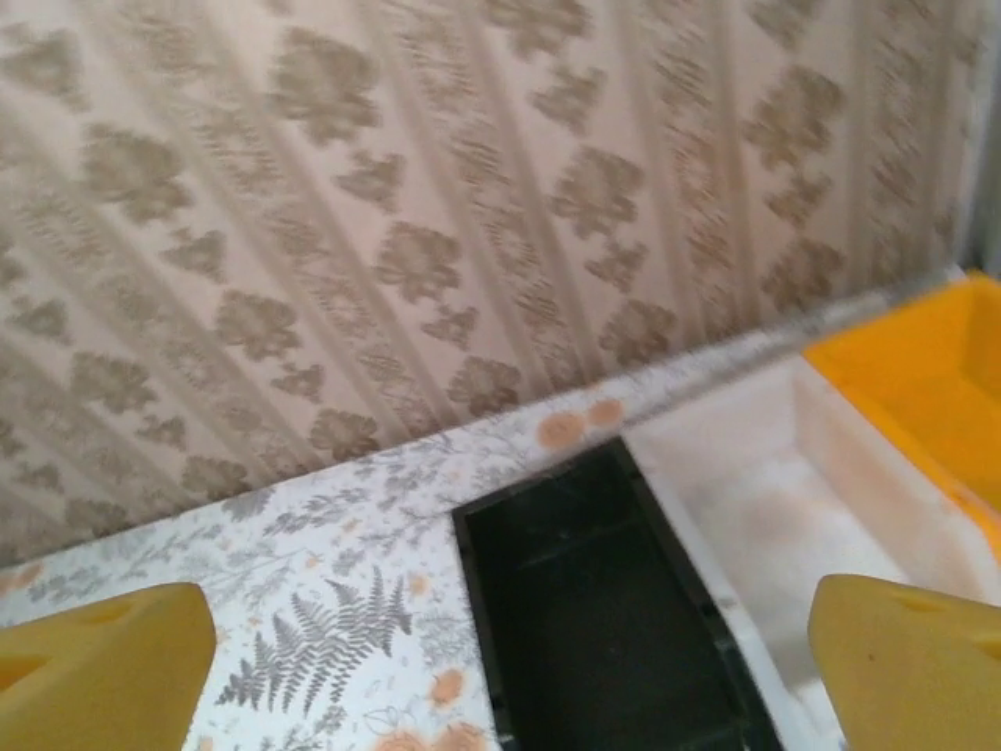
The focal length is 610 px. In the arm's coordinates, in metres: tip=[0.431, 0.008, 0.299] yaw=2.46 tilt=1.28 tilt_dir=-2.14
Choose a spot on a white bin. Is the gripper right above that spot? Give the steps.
White bin: at (767, 501)
Where the gripper would land: below the image
Offset right in the image ≈ 0.070 m
Offset up in the image ≈ 0.191 m
Image right, in the arm's axes = (cos(yaw), sin(yaw)) = (cos(2.46), sin(2.46)) = (-0.777, 0.630)
Image up, in the arm's axes = (-sin(yaw), cos(yaw)) = (-0.630, -0.777)
Move = offset right × image right + offset up × image up = 0.070 × (-0.777, 0.630) + 0.191 × (-0.630, -0.777) = (-0.175, -0.104) m
New position = tip + move = (0.431, 0.008) + (-0.175, -0.104) = (0.256, -0.096) m
Length of the move = √((-0.175)² + (-0.104)²) = 0.204 m
Lined up (within 0.02 m)? 0.204 ≥ 0.02, so no
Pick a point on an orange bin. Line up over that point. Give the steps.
Orange bin: at (923, 384)
Where the gripper would land: below the image
Offset right in the image ≈ 0.193 m
Offset up in the image ≈ 0.249 m
Image right, in the arm's axes = (cos(yaw), sin(yaw)) = (cos(2.46), sin(2.46)) = (-0.777, 0.630)
Image up, in the arm's axes = (-sin(yaw), cos(yaw)) = (-0.630, -0.777)
Move = offset right × image right + offset up × image up = 0.193 × (-0.777, 0.630) + 0.249 × (-0.630, -0.777) = (-0.307, -0.072) m
New position = tip + move = (0.431, 0.008) + (-0.307, -0.072) = (0.124, -0.064) m
Length of the move = √((-0.307)² + (-0.072)²) = 0.315 m
Lined up to begin with (within 0.02 m)? 0.315 ≥ 0.02, so no
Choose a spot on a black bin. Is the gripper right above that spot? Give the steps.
Black bin: at (609, 609)
Where the gripper would land: below the image
Offset right in the image ≈ -0.043 m
Offset up in the image ≈ 0.137 m
Image right, in the arm's axes = (cos(yaw), sin(yaw)) = (cos(2.46), sin(2.46)) = (-0.777, 0.630)
Image up, in the arm's axes = (-sin(yaw), cos(yaw)) = (-0.630, -0.777)
Move = offset right × image right + offset up × image up = -0.043 × (-0.777, 0.630) + 0.137 × (-0.630, -0.777) = (-0.053, -0.134) m
New position = tip + move = (0.431, 0.008) + (-0.053, -0.134) = (0.378, -0.126) m
Length of the move = √((-0.053)² + (-0.134)²) = 0.144 m
Lined up (within 0.02 m)? 0.144 ≥ 0.02, so no
